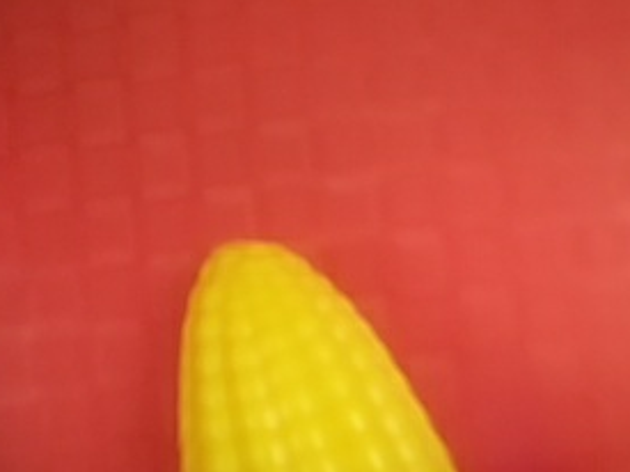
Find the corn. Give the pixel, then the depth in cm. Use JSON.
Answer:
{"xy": [317, 459], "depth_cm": 7.4}

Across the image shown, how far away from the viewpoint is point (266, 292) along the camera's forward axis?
0.085m

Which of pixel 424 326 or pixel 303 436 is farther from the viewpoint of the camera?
pixel 424 326

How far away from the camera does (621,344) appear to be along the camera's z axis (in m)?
0.094

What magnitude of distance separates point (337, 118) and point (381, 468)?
0.158 ft

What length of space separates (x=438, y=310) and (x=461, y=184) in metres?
0.017

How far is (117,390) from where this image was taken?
0.329 ft

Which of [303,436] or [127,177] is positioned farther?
[127,177]

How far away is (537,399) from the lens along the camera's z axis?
9.4cm

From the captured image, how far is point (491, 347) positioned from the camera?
0.314ft

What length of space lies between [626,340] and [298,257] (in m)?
0.044

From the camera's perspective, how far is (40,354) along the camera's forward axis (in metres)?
0.102

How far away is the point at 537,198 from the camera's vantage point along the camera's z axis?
9.8 centimetres

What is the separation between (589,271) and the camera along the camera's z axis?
0.096 m

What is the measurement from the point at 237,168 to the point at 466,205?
0.100ft

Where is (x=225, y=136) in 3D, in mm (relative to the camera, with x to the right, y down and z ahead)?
(-12, -13, 104)

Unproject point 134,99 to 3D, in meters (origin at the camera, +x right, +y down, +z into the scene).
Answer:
(-0.024, -0.018, 0.106)
